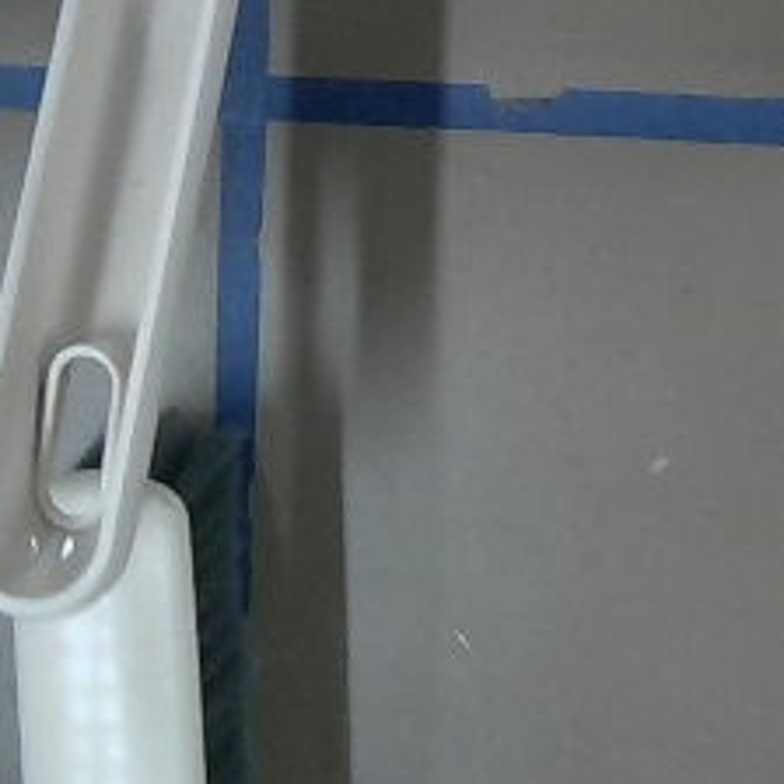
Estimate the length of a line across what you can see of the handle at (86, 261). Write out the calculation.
Real size ≈ 2.8 cm
Edges: (12, 249), (174, 276)
Apparent size = √((174 - 12)² + (276 - 249)²) = 164 px
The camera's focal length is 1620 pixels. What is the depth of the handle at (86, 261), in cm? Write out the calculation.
Distance = focal length × real size / apparent size = 1620 × 2.8 / 164 = 27.7 cm
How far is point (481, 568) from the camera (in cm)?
36.9
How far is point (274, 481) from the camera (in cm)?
37.2
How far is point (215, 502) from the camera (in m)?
0.353
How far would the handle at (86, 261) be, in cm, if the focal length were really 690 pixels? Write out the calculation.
Distance = focal length × real size / apparent size = 690 × 2.8 / 164 = 11.8 cm
